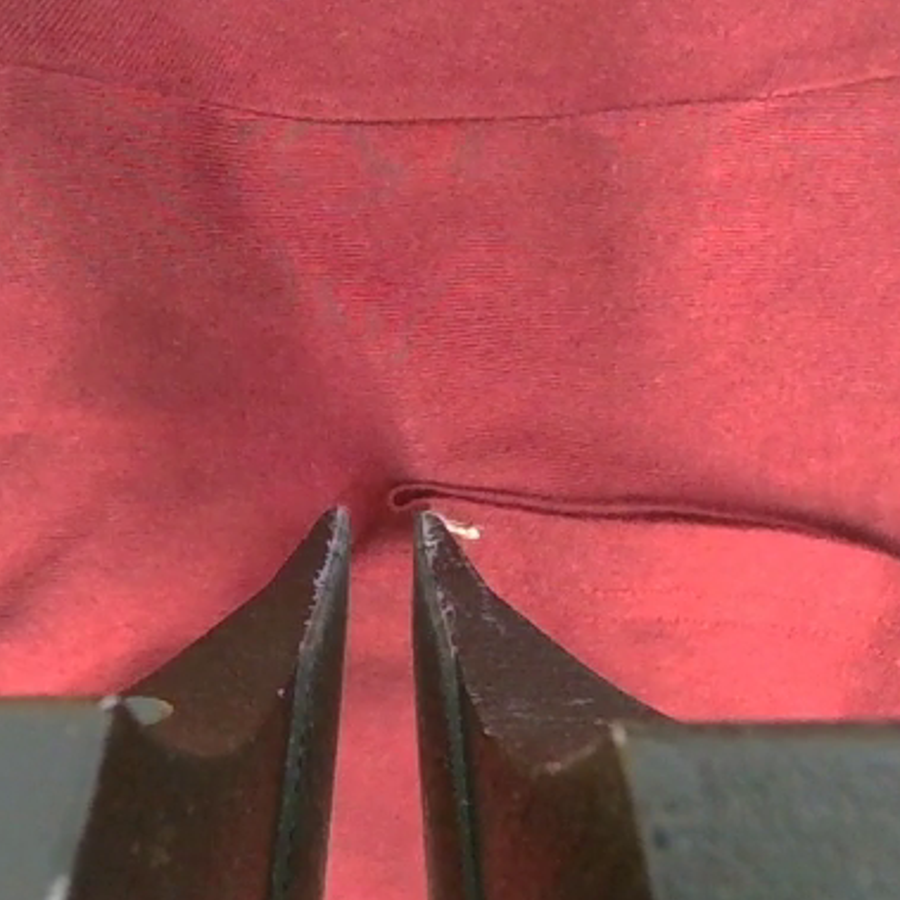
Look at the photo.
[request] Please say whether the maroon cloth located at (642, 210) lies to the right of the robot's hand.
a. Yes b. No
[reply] a. Yes
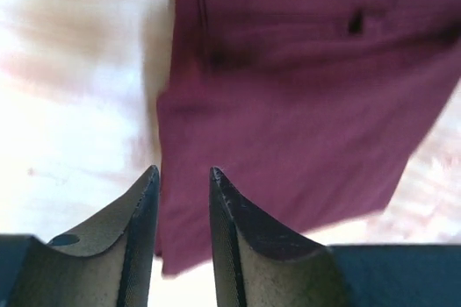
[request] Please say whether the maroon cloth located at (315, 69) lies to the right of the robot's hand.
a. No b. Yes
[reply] b. Yes
